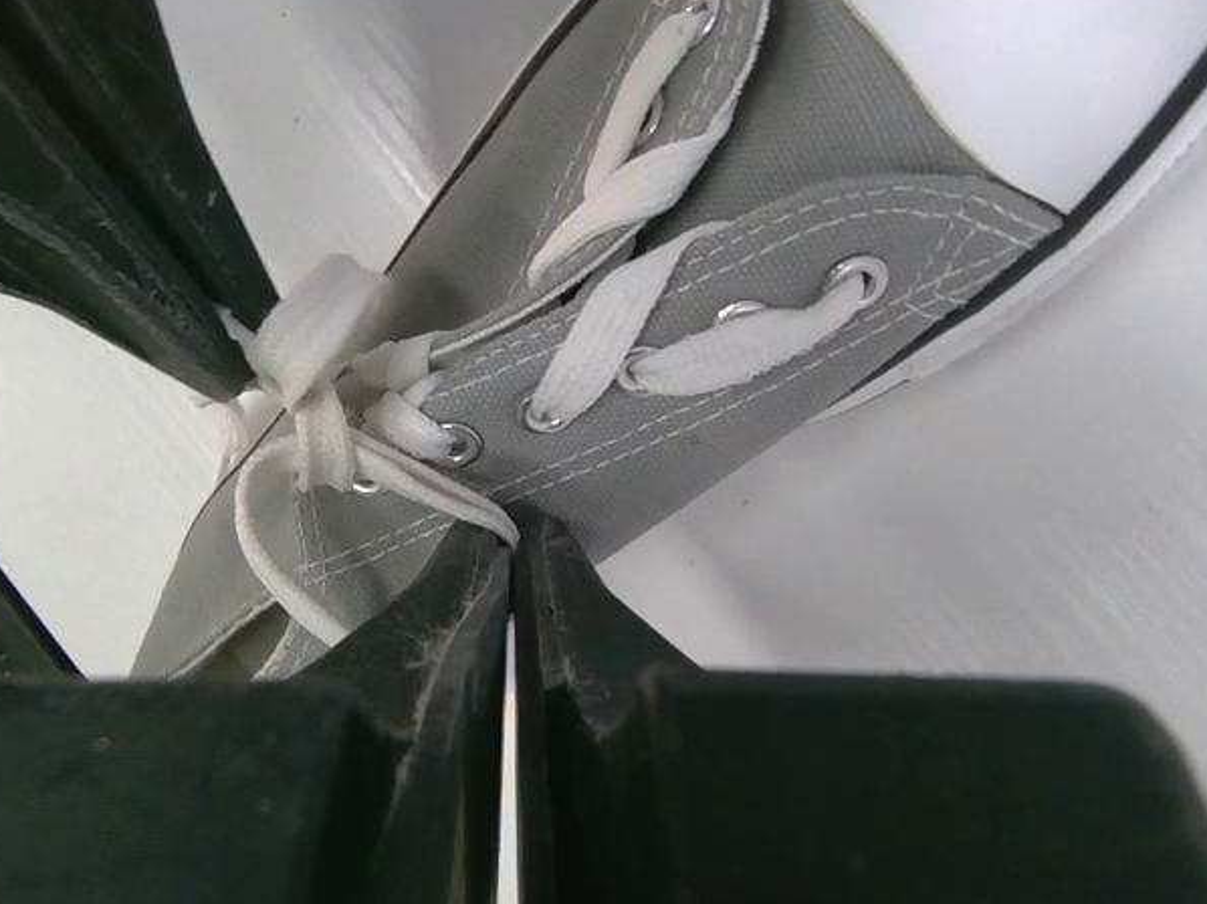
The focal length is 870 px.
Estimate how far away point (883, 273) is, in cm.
12.1
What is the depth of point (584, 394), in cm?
13.4
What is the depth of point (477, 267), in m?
0.152
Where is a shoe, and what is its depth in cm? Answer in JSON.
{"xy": [822, 144], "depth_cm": 12.2}
